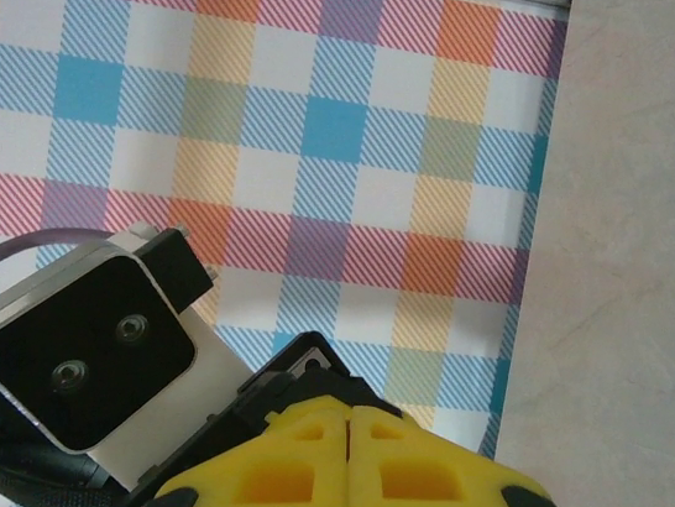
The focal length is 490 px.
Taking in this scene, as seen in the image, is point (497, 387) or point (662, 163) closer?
point (662, 163)

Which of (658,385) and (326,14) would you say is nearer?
(658,385)

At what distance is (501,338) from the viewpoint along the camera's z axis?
2.463 ft

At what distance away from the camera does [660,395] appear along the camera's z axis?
1.353 ft

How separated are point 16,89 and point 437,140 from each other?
59.7 centimetres

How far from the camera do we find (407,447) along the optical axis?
7.3 centimetres

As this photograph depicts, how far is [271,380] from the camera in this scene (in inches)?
5.91

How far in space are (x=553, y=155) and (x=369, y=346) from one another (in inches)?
14.75

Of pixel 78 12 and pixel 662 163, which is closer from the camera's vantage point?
pixel 662 163

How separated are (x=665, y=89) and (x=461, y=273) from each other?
1.183 ft

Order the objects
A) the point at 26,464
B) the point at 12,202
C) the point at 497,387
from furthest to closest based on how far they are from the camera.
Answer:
the point at 497,387 > the point at 12,202 > the point at 26,464

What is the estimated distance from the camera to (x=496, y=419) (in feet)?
2.497

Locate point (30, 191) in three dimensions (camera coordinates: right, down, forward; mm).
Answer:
(-431, -88, 677)

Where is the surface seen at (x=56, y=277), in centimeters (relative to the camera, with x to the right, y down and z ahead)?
(-7.2, 0.6, 12.3)

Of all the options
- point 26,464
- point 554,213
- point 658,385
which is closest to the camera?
point 26,464

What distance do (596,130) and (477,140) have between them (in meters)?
0.193

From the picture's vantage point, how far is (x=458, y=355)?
74.7 centimetres

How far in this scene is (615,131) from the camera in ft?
1.711

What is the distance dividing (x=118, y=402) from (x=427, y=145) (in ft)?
2.115

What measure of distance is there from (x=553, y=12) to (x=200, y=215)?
1.984 feet

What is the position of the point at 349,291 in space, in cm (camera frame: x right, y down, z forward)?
(1.8, 5.6, 72.5)

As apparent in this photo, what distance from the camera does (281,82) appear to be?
69.5 centimetres

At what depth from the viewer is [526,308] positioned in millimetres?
664
